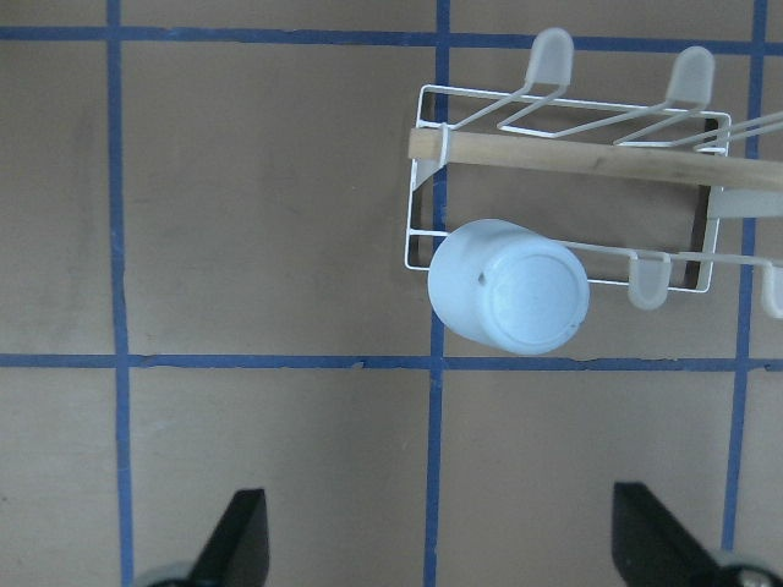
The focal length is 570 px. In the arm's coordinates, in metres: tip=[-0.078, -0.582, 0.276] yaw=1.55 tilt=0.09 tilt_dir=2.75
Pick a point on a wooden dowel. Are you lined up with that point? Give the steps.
Wooden dowel: pixel (471, 147)
Spot straight below the gripper: (400, 358)
Offset right in the picture ≈ 0.028 m
Offset up in the picture ≈ 0.118 m
Picture right, in the arm's axes = (cos(yaw), sin(yaw)) = (cos(1.55), sin(1.55)) = (0.021, 1.000)
Picture up, in the arm's axes = (-sin(yaw), cos(yaw)) = (-1.000, 0.021)
Move = offset right × picture right + offset up × picture up = 0.028 × (0.021, 1.000) + 0.118 × (-1.000, 0.021) = (-0.117, 0.030) m
Target = tip + move = (-0.078, -0.582) + (-0.117, 0.030) = (-0.195, -0.552) m
Length of the move = √((-0.117)² + 0.030²) = 0.121 m
Lined up (within 0.02 m)? 0.121 ≥ 0.02, so no
